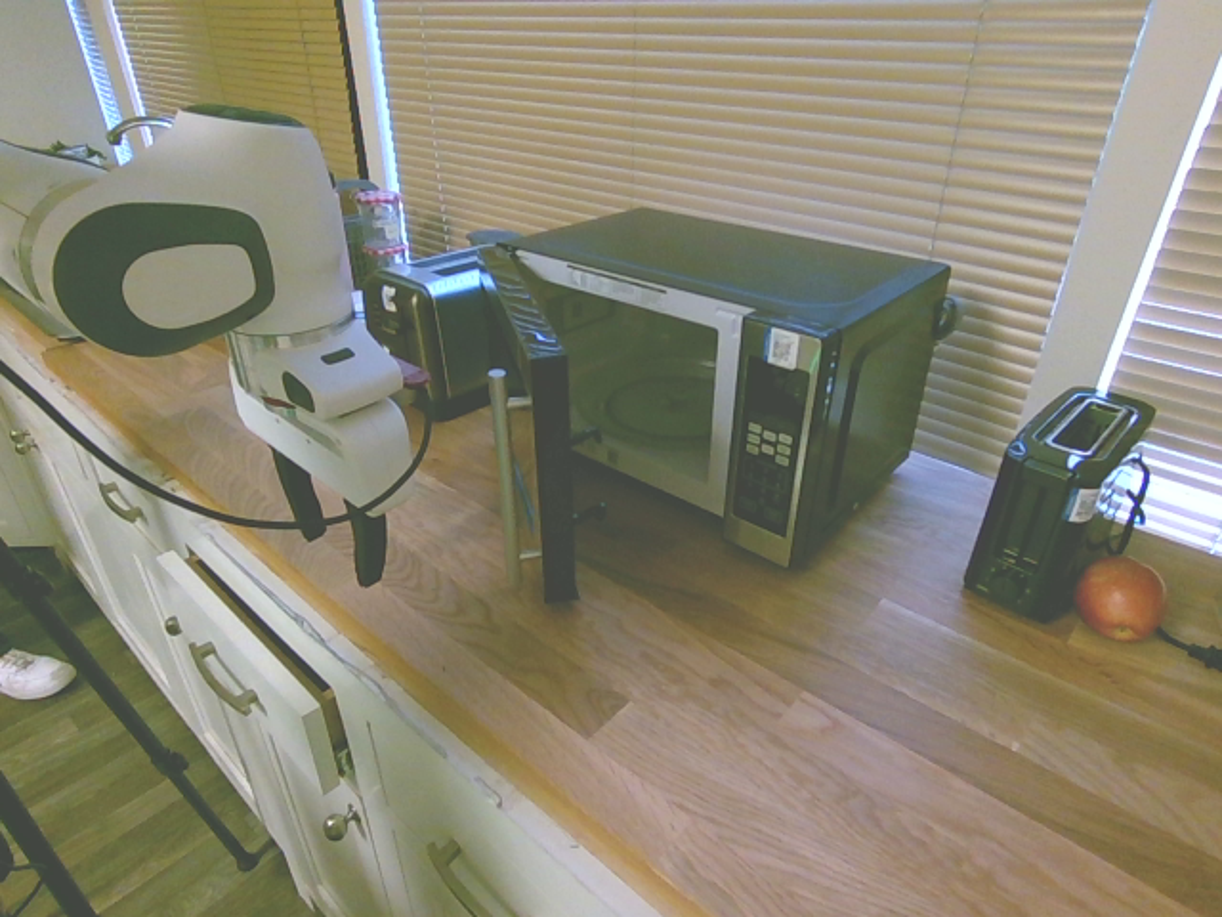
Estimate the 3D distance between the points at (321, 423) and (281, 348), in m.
0.06
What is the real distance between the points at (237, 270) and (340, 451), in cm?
14.0
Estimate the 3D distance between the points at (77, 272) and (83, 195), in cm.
4.6
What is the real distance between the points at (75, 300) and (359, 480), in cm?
18.6
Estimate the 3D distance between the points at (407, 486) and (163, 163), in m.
0.24
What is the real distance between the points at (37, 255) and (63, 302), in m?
0.03
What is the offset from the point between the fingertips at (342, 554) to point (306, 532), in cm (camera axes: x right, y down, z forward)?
-3.6, -1.8, 1.2
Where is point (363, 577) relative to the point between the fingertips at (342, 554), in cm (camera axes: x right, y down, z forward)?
3.0, 1.3, -3.8
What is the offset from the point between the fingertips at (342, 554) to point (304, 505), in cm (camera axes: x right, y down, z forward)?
-3.3, -4.2, 0.0
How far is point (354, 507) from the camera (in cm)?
55.7
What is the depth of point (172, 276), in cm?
40.8
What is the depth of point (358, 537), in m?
0.57
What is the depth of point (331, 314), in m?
0.51
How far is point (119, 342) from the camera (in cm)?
41.3
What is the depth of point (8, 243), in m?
0.42
